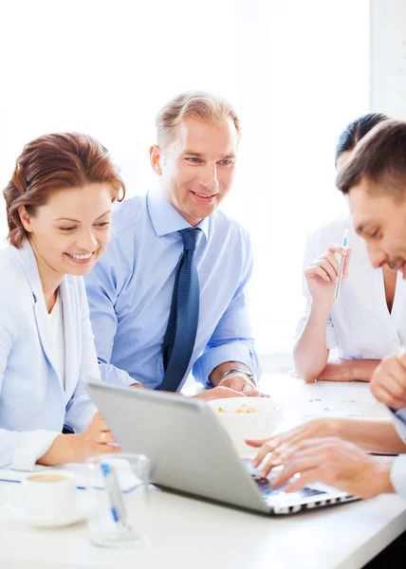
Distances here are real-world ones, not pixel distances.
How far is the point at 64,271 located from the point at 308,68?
2530 millimetres

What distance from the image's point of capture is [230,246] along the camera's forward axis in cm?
284

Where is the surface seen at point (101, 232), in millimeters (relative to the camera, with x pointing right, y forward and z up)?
(-256, 2021, 131)

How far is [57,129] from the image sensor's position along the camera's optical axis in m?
3.34

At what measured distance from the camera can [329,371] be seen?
2713mm

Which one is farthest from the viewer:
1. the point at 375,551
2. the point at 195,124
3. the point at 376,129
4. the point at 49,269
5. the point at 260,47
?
the point at 260,47

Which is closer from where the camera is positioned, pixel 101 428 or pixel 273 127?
pixel 101 428

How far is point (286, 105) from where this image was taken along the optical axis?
4074 millimetres

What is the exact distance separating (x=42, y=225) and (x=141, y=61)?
1.86 metres

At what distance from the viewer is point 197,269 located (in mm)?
2734

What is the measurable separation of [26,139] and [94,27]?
601 millimetres

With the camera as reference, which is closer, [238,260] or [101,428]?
[101,428]

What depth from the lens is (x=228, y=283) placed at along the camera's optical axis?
281 cm

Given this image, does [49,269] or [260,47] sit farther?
[260,47]

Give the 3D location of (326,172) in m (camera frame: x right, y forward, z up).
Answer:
(0.64, 4.12, 0.58)

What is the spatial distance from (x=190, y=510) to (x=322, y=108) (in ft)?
10.3

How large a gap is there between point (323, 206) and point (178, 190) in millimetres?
1610

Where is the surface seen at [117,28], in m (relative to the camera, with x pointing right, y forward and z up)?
(-0.38, 3.50, 1.12)

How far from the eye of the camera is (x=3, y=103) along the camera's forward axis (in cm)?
323

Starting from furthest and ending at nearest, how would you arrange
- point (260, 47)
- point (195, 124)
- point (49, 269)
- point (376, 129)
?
point (260, 47)
point (195, 124)
point (49, 269)
point (376, 129)

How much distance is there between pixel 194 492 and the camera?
4.58ft

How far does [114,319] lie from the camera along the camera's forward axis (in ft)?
8.55

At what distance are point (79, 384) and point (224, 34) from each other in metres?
2.37
